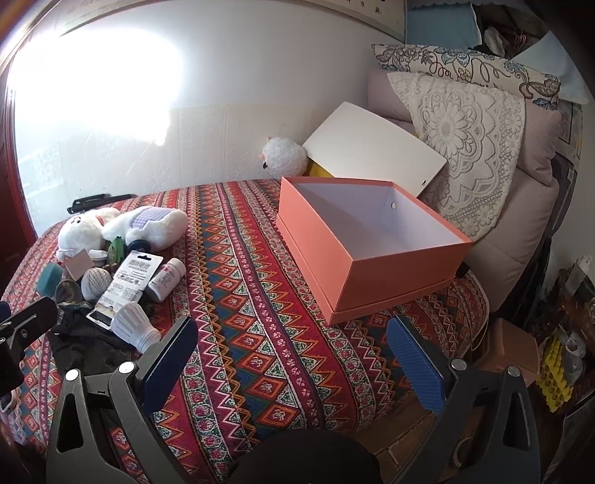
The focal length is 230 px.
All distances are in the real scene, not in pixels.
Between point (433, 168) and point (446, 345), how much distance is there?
0.555 metres

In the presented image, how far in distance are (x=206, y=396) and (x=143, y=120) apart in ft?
2.971

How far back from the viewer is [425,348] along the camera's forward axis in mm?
77

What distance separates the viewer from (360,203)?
2.063 feet

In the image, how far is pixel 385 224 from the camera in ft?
2.194

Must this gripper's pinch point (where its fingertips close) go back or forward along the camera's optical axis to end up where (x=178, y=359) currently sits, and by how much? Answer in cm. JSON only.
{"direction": "back", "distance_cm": 4.4}

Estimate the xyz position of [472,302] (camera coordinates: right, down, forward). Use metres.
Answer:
(0.466, 0.128, 0.453)

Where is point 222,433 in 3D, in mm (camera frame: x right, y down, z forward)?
(-85, 216, 202)

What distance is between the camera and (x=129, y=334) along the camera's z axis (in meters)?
0.225

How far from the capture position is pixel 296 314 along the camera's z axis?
14.56 inches

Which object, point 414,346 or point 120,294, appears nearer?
point 414,346

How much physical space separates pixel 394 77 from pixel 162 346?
3.441ft

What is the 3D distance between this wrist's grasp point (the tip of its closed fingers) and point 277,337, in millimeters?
221

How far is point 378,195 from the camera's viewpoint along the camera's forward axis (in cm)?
63.2

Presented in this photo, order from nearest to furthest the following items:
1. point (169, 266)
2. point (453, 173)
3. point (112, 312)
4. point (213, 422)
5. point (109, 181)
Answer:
point (213, 422), point (112, 312), point (169, 266), point (453, 173), point (109, 181)

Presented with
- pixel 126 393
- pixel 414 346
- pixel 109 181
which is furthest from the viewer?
pixel 109 181

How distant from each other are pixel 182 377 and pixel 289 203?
15.37 inches

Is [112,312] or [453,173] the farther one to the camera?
[453,173]

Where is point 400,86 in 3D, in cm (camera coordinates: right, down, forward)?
(41.6, -64.5, 64.5)

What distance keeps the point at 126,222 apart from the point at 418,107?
0.961m

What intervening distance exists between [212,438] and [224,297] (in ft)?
0.783

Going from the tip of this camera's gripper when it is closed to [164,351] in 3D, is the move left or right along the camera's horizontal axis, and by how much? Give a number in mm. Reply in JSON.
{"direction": "left", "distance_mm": 54}

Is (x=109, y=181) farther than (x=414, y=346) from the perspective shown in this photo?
Yes

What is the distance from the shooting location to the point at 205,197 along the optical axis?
0.706 m

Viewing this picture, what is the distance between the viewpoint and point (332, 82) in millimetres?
813

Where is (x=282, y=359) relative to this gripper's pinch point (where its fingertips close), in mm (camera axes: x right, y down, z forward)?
(-16, 114, 172)

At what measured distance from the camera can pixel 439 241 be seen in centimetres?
48.2
